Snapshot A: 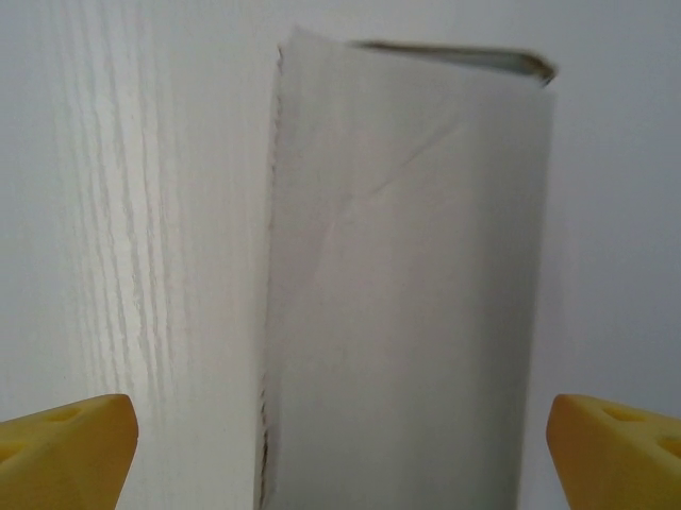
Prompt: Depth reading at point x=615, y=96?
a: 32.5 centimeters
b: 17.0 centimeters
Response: b: 17.0 centimeters

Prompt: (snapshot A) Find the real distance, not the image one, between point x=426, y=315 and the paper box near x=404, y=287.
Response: 1.5 centimeters

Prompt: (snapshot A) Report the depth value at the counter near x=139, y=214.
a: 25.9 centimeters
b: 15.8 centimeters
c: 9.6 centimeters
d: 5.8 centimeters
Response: b: 15.8 centimeters

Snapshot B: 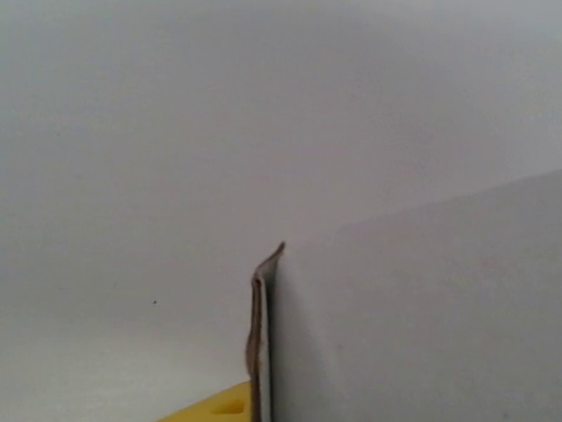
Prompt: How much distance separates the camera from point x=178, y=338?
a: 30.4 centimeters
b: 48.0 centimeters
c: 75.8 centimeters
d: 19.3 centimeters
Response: d: 19.3 centimeters

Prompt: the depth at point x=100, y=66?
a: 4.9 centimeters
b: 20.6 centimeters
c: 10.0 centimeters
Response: b: 20.6 centimeters

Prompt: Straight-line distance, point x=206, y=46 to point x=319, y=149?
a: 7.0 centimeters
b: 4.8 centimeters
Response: a: 7.0 centimeters

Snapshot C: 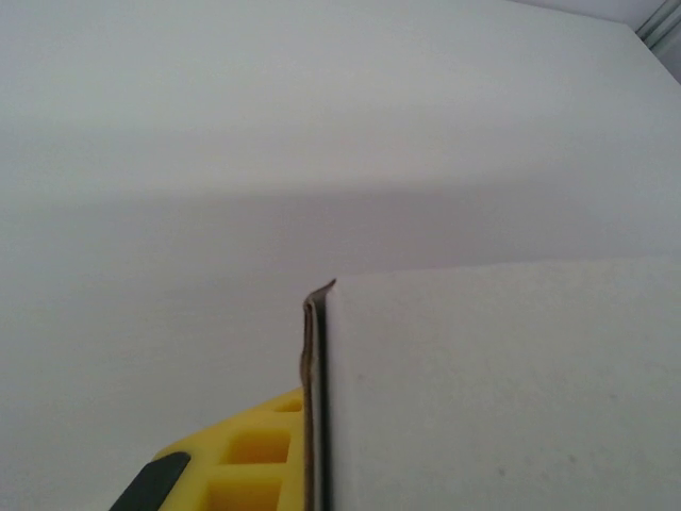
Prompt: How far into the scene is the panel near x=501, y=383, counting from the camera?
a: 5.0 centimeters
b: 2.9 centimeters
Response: a: 5.0 centimeters

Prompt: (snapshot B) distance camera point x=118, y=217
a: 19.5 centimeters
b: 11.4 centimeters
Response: a: 19.5 centimeters

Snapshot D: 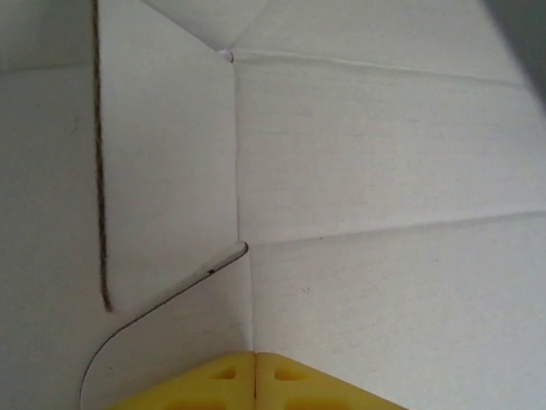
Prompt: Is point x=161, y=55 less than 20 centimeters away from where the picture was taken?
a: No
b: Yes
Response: b: Yes

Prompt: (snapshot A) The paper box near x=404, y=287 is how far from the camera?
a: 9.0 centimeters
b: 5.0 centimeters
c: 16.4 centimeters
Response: c: 16.4 centimeters

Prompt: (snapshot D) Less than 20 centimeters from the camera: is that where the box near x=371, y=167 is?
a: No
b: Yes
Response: b: Yes

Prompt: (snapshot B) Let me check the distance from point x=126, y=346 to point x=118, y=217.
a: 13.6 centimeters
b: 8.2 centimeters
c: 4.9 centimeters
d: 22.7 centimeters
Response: c: 4.9 centimeters

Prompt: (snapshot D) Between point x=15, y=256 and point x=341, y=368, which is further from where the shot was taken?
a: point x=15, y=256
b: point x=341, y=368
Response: b: point x=341, y=368

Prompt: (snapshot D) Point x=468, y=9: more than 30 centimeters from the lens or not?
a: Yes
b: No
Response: b: No

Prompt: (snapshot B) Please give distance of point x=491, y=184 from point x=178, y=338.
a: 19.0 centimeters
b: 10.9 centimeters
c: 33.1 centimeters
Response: a: 19.0 centimeters

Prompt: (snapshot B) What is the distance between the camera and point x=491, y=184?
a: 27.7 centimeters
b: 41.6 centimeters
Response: a: 27.7 centimeters

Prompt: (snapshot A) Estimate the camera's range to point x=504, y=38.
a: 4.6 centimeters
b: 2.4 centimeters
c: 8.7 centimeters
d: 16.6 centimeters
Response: d: 16.6 centimeters

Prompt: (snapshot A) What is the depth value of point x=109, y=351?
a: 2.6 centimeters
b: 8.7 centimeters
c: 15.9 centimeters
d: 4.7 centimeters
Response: c: 15.9 centimeters

